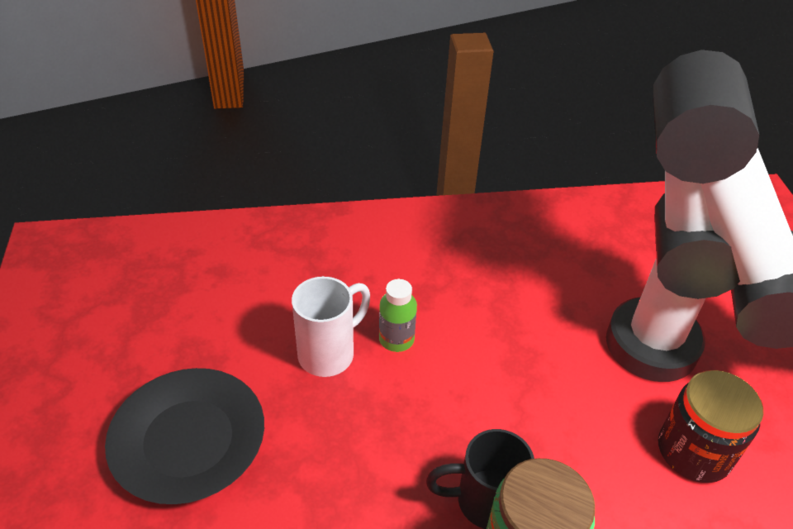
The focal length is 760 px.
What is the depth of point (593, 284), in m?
1.026
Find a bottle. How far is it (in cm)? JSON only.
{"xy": [397, 316], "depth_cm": 89.0}
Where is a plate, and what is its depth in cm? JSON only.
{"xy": [184, 436], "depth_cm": 84.2}
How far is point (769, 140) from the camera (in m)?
2.819
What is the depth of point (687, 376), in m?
0.924
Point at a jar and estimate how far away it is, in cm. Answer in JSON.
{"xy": [710, 426], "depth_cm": 75.8}
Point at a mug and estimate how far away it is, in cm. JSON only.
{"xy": [327, 336], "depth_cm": 85.4}
